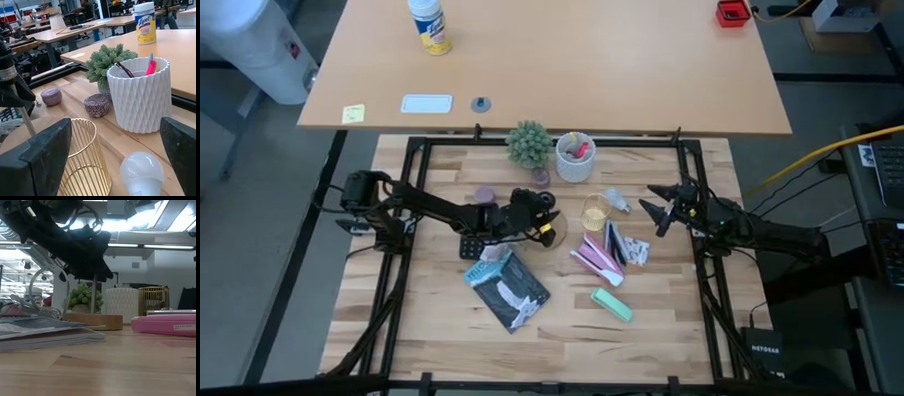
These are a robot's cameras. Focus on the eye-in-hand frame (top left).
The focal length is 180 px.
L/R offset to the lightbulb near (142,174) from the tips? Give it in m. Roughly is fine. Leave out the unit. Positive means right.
0.04
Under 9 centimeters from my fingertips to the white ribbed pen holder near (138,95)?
No.
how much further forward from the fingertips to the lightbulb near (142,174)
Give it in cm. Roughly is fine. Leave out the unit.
8
